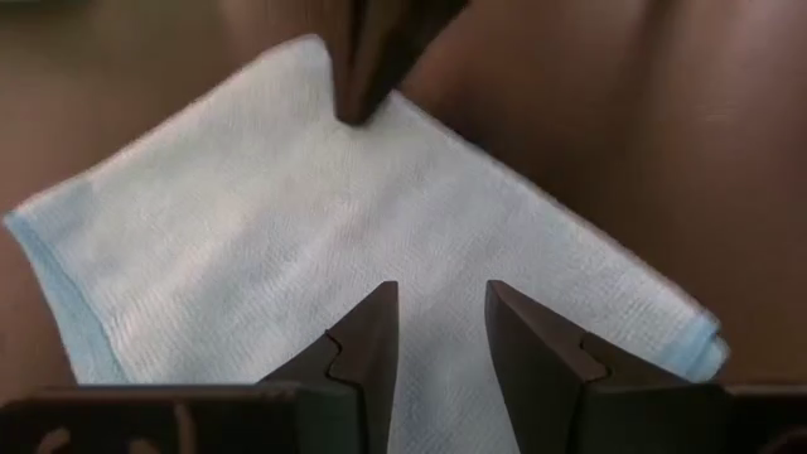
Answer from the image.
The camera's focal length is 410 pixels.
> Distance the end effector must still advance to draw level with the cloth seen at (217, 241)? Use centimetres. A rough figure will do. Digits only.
5
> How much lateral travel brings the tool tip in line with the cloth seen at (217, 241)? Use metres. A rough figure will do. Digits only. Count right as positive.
-0.08
